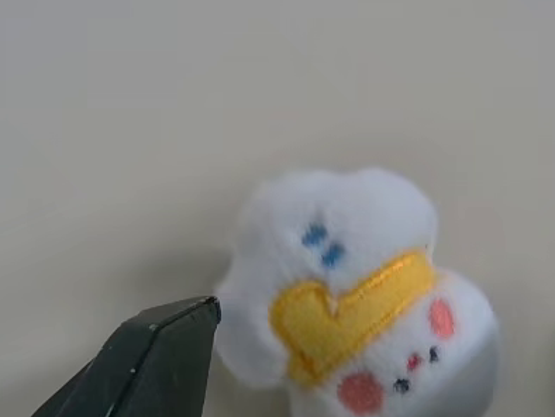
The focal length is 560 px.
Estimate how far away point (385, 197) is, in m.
0.115
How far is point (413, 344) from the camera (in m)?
0.107
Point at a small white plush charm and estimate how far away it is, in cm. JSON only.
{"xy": [358, 330], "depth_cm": 10.7}
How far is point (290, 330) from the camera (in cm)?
10.9
